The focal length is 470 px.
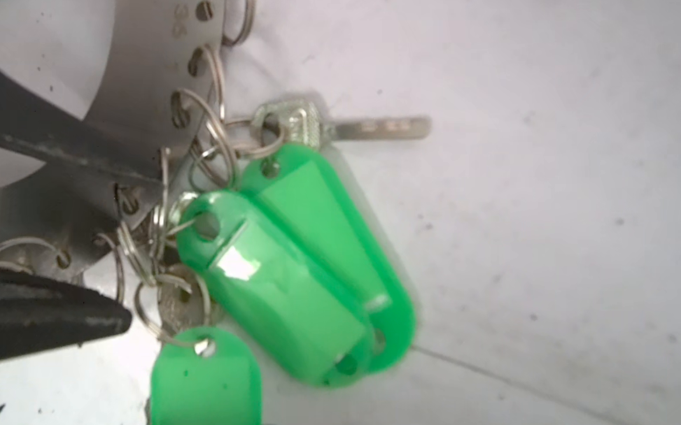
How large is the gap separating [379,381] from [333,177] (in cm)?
4.1

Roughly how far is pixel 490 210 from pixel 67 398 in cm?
10.7

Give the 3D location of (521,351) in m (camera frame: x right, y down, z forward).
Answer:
(0.032, 0.025, 0.105)

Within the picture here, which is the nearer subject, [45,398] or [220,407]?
[220,407]

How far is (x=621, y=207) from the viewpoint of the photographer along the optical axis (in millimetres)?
103

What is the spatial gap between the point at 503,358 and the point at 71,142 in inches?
3.55

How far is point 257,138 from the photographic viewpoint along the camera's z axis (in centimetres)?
10.4

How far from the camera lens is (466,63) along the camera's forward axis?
0.103 m

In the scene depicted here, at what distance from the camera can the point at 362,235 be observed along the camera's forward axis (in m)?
0.101

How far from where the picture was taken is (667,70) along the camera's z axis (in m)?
0.102

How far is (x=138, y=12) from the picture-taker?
10.0 centimetres

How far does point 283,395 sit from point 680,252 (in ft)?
0.252

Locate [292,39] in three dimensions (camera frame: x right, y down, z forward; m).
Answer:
(-0.011, -0.036, 0.103)

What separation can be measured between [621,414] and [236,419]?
0.070m

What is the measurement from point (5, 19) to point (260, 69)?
72 mm

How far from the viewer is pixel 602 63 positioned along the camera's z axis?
0.335ft

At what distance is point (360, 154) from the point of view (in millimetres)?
104

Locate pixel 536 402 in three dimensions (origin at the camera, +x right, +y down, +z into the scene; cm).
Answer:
(3.4, 3.4, 10.5)

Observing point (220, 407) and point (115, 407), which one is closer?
point (220, 407)

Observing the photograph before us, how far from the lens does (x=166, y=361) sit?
0.281 feet
